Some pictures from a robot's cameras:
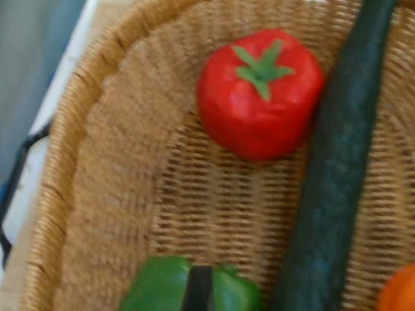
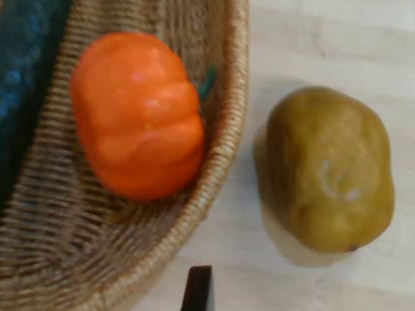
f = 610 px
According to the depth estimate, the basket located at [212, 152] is 28cm from the camera.
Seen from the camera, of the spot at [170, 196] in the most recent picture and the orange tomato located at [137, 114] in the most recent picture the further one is the spot at [170, 196] in the most recent picture.
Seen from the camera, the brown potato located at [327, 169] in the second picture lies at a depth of 30cm.
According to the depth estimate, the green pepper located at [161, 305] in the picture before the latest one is 30cm from the camera.
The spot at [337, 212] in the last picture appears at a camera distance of 30cm.
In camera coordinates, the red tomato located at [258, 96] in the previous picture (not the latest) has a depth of 35cm.
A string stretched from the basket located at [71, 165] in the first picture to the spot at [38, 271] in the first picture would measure 7cm.
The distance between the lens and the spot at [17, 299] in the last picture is 32cm.
